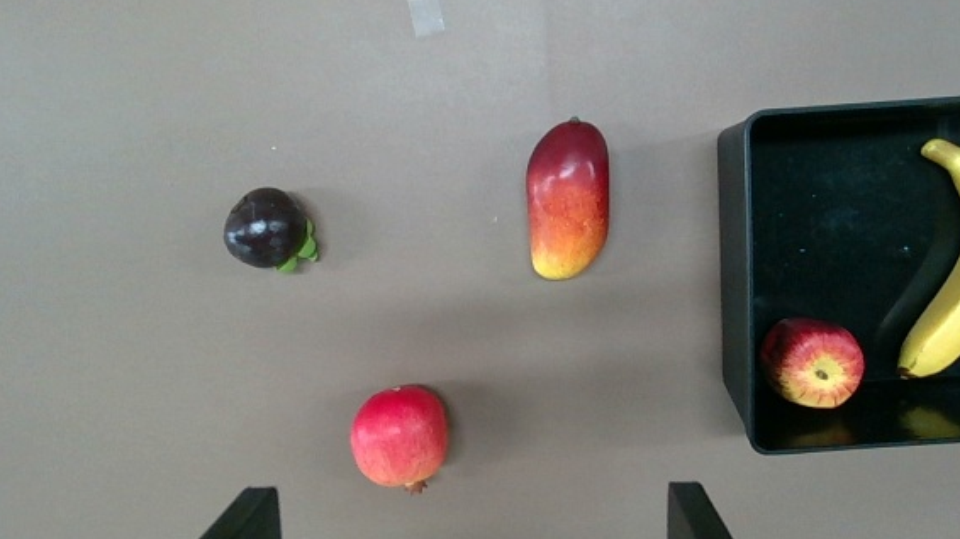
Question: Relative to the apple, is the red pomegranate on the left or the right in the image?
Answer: left

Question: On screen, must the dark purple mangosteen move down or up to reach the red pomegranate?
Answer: down

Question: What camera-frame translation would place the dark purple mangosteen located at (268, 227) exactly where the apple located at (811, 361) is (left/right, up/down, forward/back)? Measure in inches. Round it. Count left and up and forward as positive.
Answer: [-16, -4, +0]

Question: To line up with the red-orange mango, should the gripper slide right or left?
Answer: right

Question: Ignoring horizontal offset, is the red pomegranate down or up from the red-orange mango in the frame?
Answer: down

